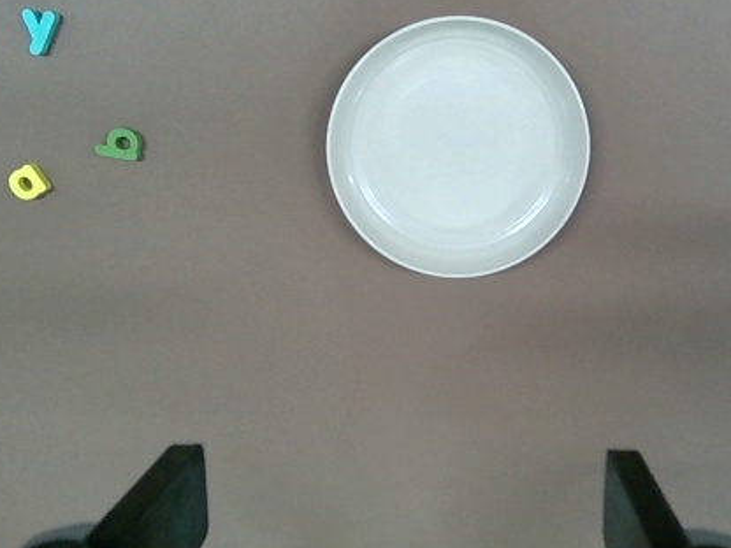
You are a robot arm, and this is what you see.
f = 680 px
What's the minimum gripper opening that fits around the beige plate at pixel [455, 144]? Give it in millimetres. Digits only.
200
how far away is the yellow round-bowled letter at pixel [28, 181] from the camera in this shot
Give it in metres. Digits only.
0.53
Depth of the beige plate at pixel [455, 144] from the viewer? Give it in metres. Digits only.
0.53
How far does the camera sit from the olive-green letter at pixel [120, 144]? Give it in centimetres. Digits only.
53
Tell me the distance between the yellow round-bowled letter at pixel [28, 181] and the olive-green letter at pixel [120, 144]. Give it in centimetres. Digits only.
8
